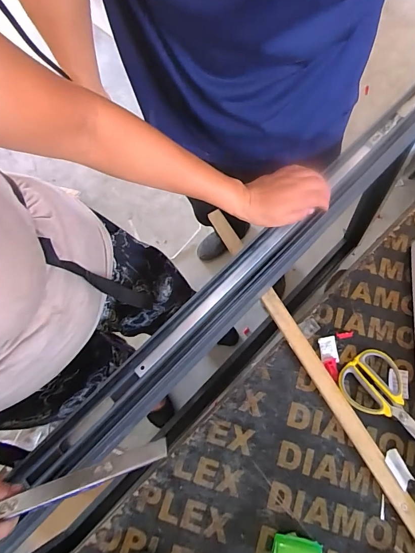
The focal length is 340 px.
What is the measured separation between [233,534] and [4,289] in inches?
17.10

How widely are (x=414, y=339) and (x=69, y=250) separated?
1.649ft

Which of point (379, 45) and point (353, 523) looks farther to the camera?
point (379, 45)

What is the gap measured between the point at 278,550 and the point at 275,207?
445 millimetres

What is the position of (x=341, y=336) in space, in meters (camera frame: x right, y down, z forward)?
(0.219, 0.092, 0.522)

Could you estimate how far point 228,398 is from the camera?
538 millimetres

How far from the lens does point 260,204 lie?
48.1cm

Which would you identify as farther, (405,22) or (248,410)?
(405,22)

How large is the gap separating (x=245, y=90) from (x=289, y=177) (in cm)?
13.7

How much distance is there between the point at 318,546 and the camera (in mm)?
451

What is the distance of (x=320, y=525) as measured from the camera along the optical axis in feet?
1.529

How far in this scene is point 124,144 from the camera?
38.9 cm

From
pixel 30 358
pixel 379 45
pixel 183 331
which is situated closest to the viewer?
pixel 30 358

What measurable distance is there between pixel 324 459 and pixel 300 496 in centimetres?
5.7

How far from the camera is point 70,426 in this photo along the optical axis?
498 mm

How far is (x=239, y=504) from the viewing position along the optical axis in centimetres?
49.6

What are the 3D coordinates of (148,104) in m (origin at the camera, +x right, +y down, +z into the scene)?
(-0.078, -0.259, 0.518)

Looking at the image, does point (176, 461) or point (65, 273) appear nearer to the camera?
point (65, 273)

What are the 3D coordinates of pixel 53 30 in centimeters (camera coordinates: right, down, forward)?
(-17.6, -29.9, 43.3)

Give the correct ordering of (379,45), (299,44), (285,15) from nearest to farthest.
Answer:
(285,15) → (299,44) → (379,45)

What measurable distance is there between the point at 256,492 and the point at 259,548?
0.064 meters

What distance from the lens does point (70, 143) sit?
0.356 meters

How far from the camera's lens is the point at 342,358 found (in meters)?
0.518
